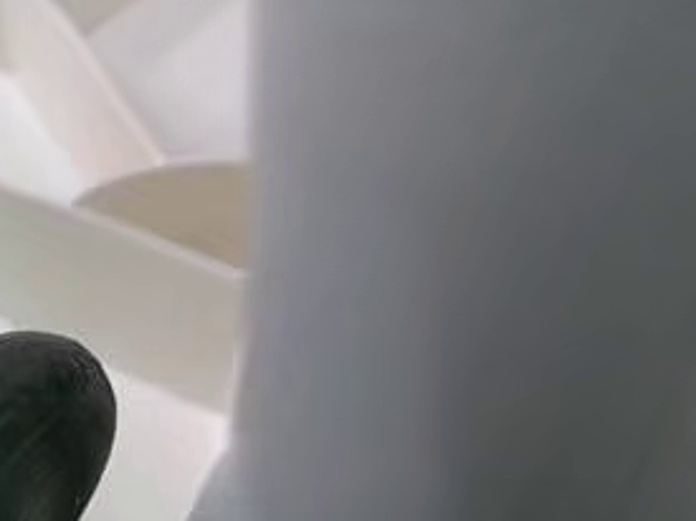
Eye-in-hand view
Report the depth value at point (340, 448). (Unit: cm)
Approximately 6.7 cm.

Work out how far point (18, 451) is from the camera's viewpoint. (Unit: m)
0.073 m from the camera.

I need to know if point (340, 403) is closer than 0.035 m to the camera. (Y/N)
N

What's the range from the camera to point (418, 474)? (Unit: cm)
About 6.3 cm.

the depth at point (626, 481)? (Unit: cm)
Depth: 6.4 cm.

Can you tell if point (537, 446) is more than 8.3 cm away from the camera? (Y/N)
N

